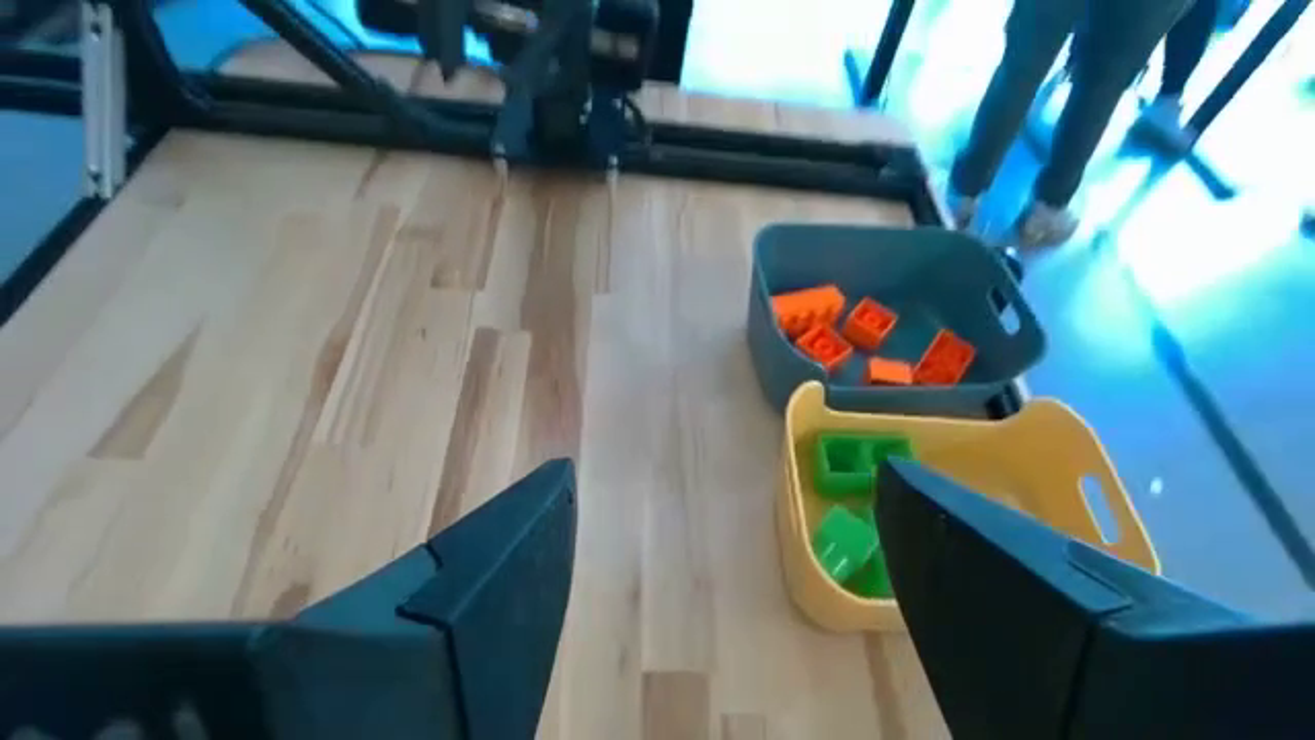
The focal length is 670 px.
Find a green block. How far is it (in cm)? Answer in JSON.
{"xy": [843, 535], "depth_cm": 40.5}
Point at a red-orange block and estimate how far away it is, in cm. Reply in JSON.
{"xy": [824, 340], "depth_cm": 53.2}
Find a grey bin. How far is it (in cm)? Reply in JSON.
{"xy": [925, 270], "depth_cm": 56.2}
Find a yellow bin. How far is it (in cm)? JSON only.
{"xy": [1020, 459], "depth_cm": 45.8}
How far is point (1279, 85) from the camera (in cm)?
310.2
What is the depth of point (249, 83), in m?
0.653
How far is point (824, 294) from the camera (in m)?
0.545
